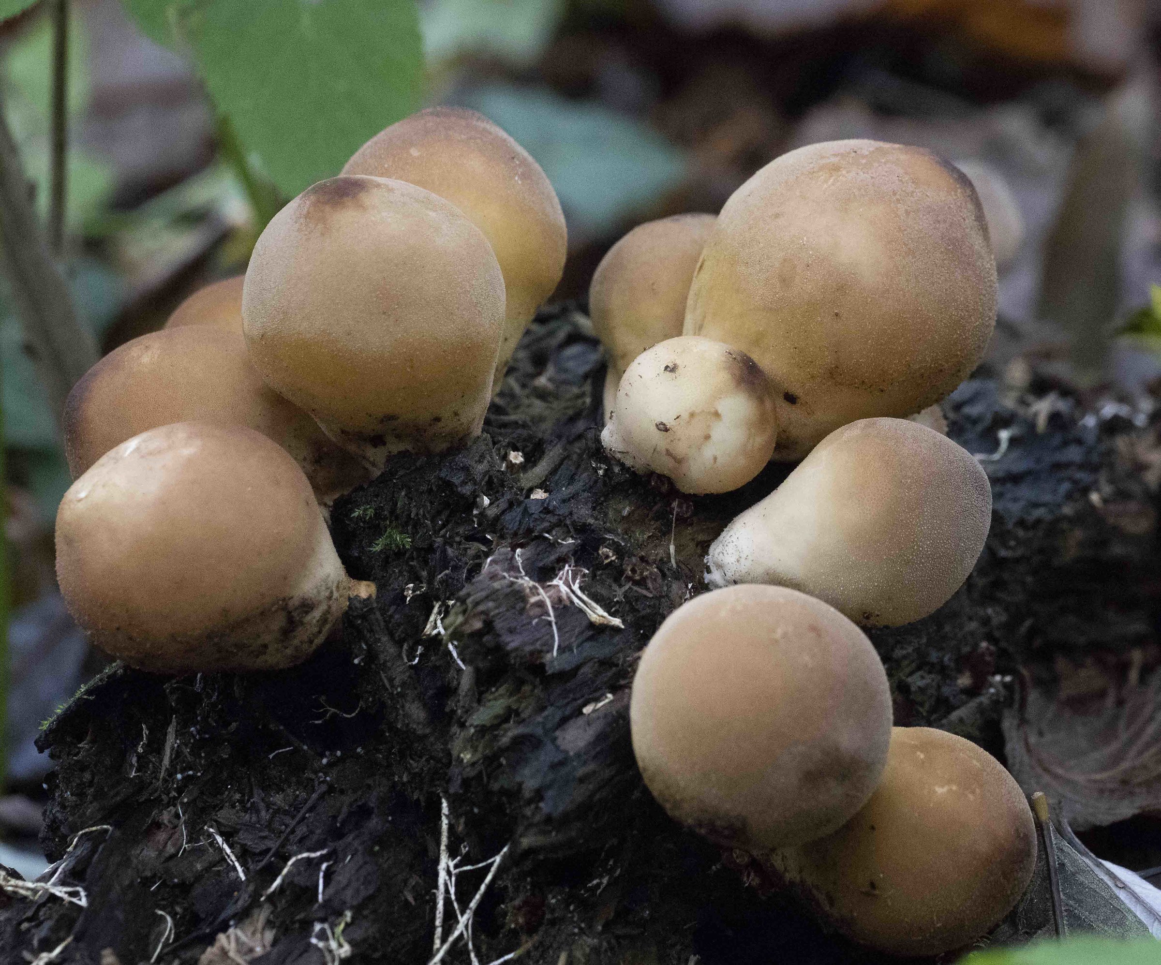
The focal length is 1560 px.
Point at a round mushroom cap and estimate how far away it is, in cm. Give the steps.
Position in the image: (850, 282)
Opposite edges: (736, 348), (978, 203)
Size in the image = √((978 − 736)² + (348 − 203)²) = 282 px
True size ≈ 3.1 cm
Distance from the camera = focal length × true size / size in the image = 1560 × 3.1 / 282 = 17.1 cm
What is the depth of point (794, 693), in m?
0.14
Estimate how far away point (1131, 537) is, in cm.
22.9
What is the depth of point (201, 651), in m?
0.16
